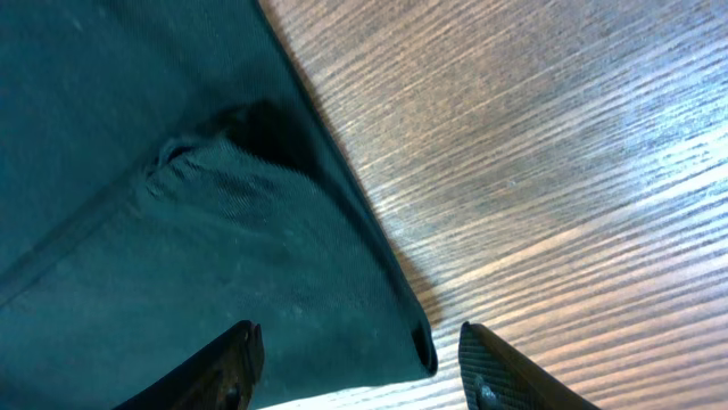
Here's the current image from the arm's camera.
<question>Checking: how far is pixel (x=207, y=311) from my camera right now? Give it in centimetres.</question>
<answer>17.4</answer>
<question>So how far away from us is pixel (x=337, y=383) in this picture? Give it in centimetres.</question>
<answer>18.1</answer>
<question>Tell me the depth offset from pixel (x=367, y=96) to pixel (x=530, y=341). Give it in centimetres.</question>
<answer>3.4</answer>
